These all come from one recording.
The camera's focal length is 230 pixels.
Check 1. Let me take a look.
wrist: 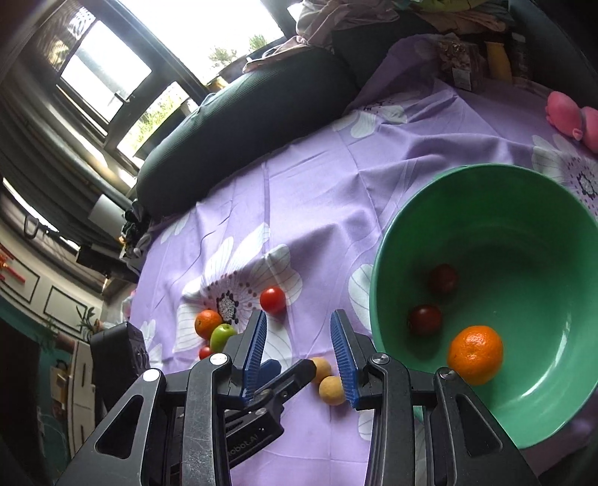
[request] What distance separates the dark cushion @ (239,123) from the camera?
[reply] 49.1 cm
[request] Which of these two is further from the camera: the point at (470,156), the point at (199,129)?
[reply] The point at (199,129)
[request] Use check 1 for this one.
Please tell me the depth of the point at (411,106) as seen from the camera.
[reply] 31.3 cm
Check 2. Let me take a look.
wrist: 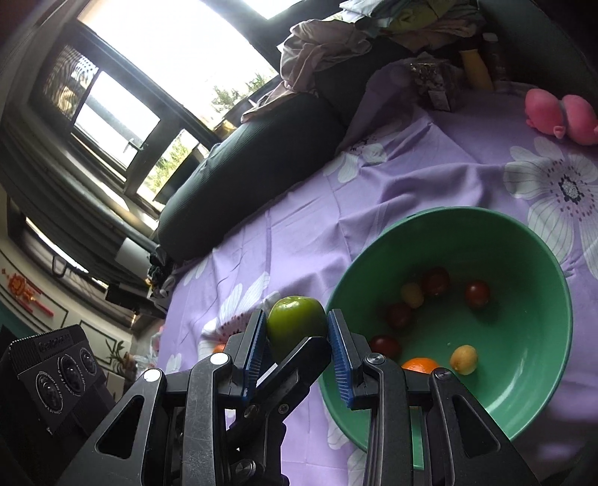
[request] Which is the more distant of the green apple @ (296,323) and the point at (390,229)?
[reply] The point at (390,229)
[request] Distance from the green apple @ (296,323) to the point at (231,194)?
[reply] 59.6 cm
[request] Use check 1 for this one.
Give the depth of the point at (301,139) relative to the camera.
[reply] 48.1 cm
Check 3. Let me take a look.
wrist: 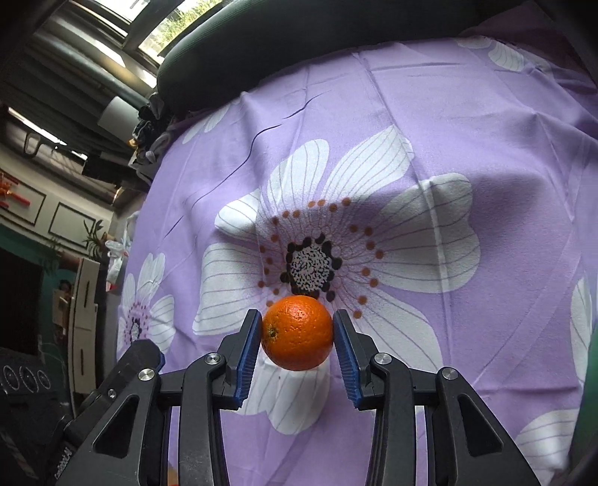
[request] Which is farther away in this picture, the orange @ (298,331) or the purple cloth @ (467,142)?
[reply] The purple cloth
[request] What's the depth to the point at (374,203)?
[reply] 13.9 cm
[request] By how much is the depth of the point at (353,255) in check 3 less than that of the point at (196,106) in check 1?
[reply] 82.2 cm
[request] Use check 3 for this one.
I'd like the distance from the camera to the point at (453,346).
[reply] 11.1 cm
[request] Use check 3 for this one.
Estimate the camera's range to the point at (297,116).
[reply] 24.4 cm
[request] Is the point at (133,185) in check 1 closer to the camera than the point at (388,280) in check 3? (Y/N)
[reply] N
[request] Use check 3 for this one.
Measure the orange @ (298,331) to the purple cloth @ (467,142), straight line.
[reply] 18.6 cm
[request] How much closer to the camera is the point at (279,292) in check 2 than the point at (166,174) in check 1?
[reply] 24.9 cm
